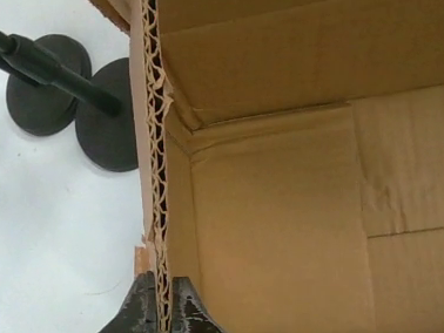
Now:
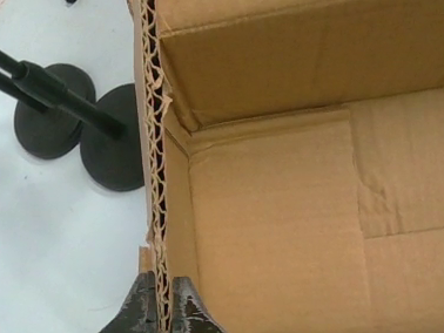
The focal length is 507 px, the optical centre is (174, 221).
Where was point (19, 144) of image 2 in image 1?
[11, 120]
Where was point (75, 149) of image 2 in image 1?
[70, 126]
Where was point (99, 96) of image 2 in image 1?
[94, 70]
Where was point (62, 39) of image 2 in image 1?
[57, 7]
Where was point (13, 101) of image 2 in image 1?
[5, 75]
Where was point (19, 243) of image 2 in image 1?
[12, 223]
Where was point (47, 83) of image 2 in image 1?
[39, 59]
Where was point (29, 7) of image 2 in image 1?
out of view
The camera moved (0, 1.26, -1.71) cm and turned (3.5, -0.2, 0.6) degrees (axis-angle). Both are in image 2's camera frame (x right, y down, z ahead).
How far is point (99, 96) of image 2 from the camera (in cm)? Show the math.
Same point in image 1: (94, 70)
Lens distortion: small
Corrected for the turn = (94, 70) rotated by (-3.5, 0.2, -0.6) degrees = (96, 104)
Parallax in y = 104 - 96 = 8 px, too small to triangulate
Estimated depth ≈ 54.4 cm
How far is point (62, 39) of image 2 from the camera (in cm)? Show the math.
Same point in image 1: (57, 7)
Lens distortion: small
Corrected for the turn = (57, 7) rotated by (-3.5, 0.2, -0.6) degrees = (60, 44)
Parallax in y = 44 - 39 = 5 px, too small to triangulate
Estimated depth ≈ 59.1 cm
